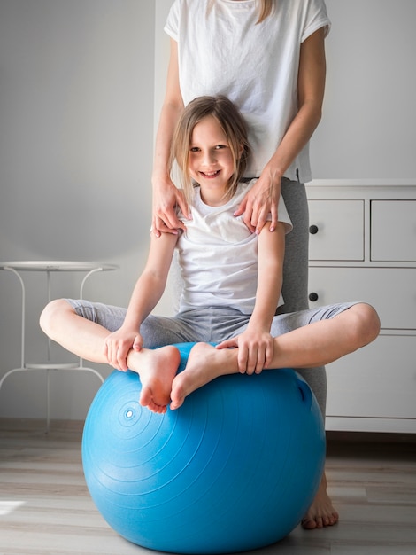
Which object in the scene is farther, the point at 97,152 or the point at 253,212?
the point at 97,152

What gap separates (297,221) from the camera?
183 cm

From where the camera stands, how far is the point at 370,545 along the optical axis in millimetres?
1554

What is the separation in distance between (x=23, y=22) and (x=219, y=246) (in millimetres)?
2009

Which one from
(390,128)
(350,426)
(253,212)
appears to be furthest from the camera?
(390,128)

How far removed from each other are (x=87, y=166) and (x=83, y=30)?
1.99 feet

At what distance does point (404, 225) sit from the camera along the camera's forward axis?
8.15 ft

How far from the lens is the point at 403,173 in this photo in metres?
3.02

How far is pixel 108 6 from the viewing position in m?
3.19

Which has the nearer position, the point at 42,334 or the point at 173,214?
the point at 173,214

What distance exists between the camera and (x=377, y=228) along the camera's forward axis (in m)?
2.49

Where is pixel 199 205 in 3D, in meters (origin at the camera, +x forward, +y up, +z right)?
(1.79, 0.18, -0.02)

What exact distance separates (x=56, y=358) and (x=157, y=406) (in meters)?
1.88

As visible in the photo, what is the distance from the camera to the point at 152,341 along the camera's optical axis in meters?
1.65

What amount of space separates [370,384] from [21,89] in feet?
6.53

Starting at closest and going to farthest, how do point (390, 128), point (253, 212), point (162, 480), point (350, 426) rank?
point (162, 480), point (253, 212), point (350, 426), point (390, 128)

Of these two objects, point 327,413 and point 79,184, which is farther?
point 79,184

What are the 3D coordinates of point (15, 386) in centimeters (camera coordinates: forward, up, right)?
(319, -49, -86)

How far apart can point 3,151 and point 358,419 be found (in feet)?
6.35

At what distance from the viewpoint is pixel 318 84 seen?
182cm

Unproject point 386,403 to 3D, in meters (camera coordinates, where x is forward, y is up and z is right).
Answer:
(2.47, -0.44, 0.62)

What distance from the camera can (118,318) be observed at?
170 centimetres

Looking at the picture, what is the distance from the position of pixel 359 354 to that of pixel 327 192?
0.57 metres
